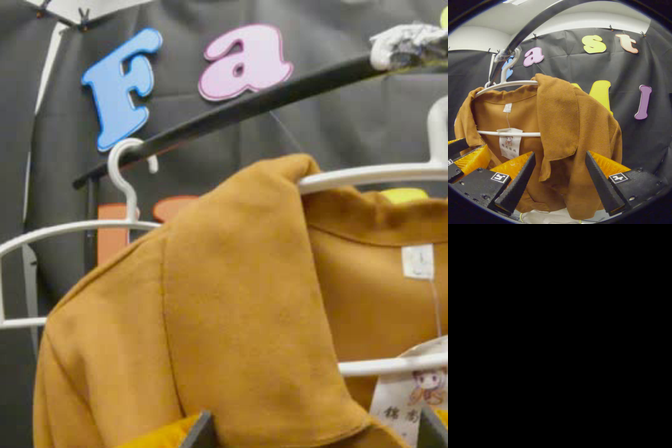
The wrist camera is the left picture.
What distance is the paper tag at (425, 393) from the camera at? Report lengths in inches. ~5.8 in
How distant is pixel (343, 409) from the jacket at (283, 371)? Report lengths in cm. ~2.7 cm
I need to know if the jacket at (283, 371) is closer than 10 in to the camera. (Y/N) Y
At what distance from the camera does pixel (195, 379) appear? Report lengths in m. ~0.137 m
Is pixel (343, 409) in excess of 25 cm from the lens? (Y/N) N
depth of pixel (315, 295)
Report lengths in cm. ~14.1 cm
